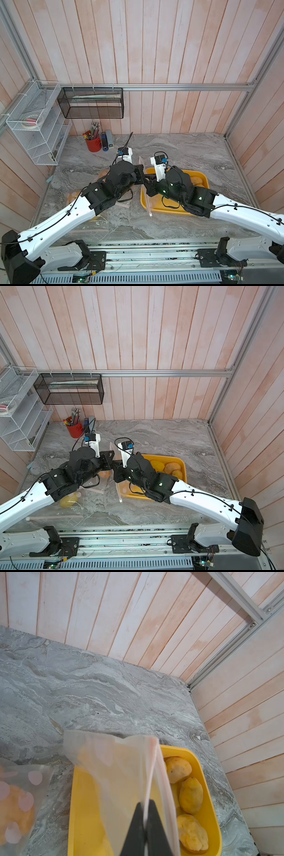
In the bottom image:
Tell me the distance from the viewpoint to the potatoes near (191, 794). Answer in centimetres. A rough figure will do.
40
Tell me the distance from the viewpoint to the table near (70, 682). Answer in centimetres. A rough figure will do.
45
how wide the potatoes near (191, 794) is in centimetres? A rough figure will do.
6
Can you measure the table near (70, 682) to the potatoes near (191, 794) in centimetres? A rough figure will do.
43
